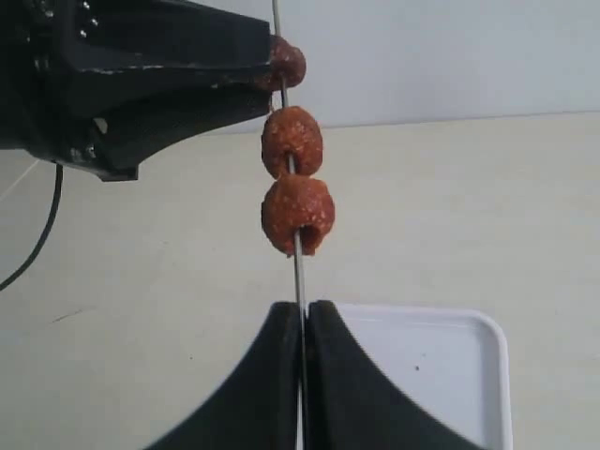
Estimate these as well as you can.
Along the viewing direction, how far away is the spot at x=558, y=241 in millimeters? 425
The spot at x=520, y=61 is how far from the camera in millimeters? 507
Range to the spot at x=221, y=297 in millimeters? 506
Check if the spot at x=443, y=47 is closer to camera than the spot at x=16, y=307. Answer yes or no. yes
More than 300 mm between the camera and the spot at x=394, y=69? Answer yes or no. yes
Depth reading at the spot at x=17, y=296 in millimeters? 619
distance from the spot at x=520, y=61 to the spot at x=558, y=241 in millimeters? 207
